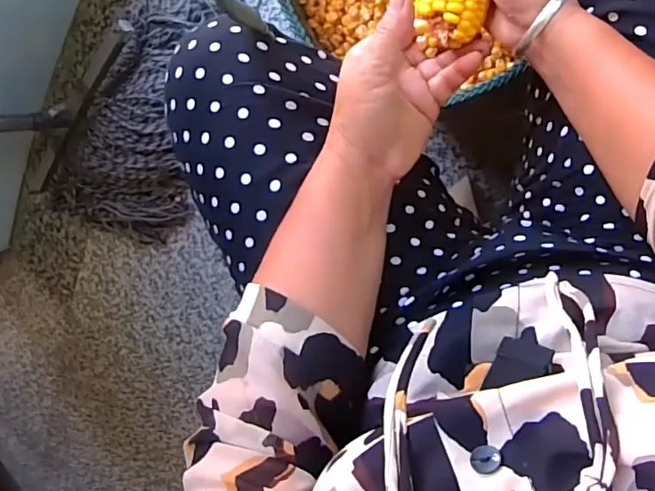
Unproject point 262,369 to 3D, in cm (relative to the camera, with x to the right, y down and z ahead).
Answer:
(-3.9, 7.2, 31.1)

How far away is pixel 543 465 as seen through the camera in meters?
0.19

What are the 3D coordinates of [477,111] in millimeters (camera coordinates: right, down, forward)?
(198, -177, 693)

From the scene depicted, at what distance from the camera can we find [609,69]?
265mm

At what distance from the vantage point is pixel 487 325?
1.012 feet

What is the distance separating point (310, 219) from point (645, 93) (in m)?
0.21

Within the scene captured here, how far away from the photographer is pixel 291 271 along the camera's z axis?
33.1 cm

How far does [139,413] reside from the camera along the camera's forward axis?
1020 millimetres

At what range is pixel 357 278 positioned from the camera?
13.46 inches

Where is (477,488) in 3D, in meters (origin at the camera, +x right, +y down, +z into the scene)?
(0.052, 0.099, 0.197)

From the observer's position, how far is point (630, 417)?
0.18 m

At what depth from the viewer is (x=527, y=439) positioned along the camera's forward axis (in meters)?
0.20

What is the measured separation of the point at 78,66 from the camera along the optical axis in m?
0.82
